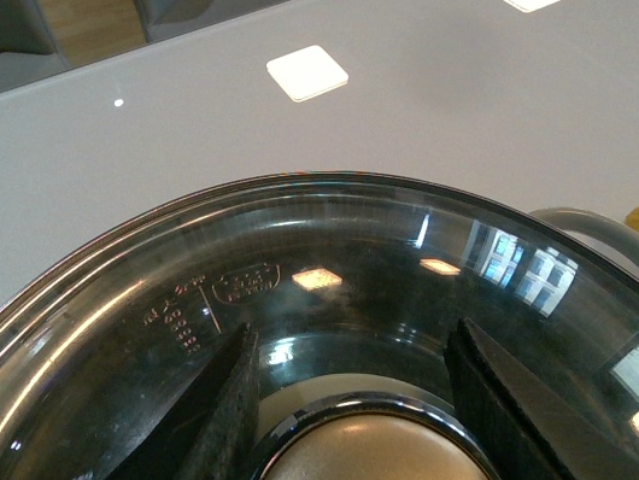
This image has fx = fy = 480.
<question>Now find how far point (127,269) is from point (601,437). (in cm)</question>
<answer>Approx. 15.3 cm</answer>
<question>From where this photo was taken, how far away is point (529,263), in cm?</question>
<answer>Approx. 17.6 cm</answer>
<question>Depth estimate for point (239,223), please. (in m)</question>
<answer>Approx. 0.185 m</answer>
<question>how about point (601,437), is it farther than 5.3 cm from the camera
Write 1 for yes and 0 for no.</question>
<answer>1</answer>
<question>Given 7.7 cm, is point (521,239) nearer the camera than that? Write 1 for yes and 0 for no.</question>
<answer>0</answer>
